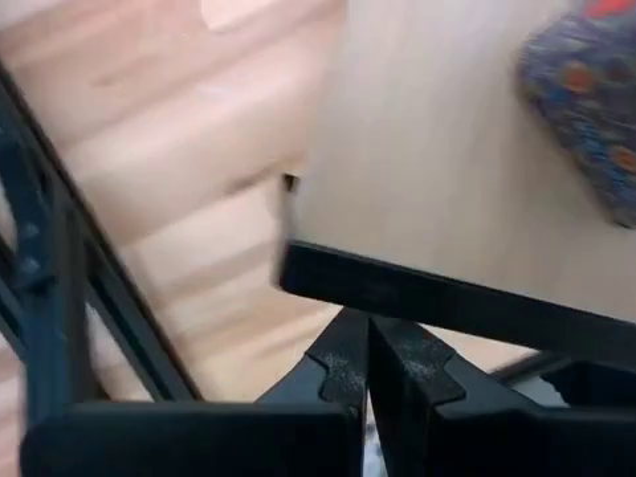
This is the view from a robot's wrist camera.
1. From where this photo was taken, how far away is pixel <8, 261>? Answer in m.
0.244
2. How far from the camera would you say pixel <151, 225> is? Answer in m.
0.261
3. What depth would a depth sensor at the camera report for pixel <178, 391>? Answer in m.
0.277
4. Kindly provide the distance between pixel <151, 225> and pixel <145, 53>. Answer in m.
0.098
